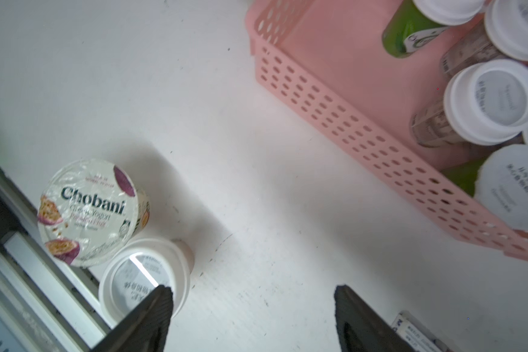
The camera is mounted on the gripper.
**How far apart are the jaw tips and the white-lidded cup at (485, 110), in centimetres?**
The fingertips are 25.3 centimetres from the white-lidded cup at (485, 110).

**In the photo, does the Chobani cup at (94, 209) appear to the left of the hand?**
Yes.

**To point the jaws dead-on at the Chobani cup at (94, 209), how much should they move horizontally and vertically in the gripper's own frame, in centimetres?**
The in-plane displacement from the gripper axis to the Chobani cup at (94, 209) amounts to 14.8 centimetres left and 2.3 centimetres down.

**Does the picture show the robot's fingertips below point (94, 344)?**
No.

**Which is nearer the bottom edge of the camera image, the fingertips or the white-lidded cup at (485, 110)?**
The fingertips are closer to the bottom edge than the white-lidded cup at (485, 110).

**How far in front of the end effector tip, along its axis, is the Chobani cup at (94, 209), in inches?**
Roughly 3.9 inches ahead of the tips.

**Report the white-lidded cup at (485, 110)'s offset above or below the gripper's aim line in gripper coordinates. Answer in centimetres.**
The TCP, moving up or down in gripper coordinates to center on the white-lidded cup at (485, 110), needs to go 6.0 centimetres up.

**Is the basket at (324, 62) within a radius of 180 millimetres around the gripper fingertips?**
No.

